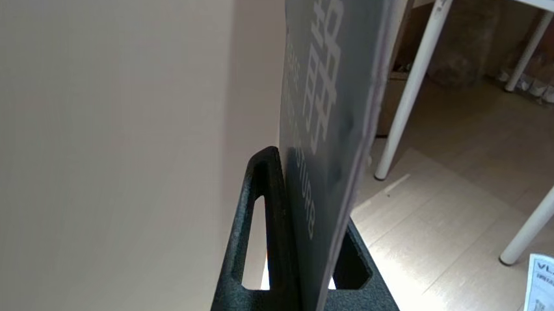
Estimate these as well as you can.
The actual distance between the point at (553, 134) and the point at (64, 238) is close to 196.0 centimetres.
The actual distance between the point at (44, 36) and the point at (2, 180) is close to 15.9 centimetres.
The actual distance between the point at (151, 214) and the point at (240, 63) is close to 24.4 centimetres.
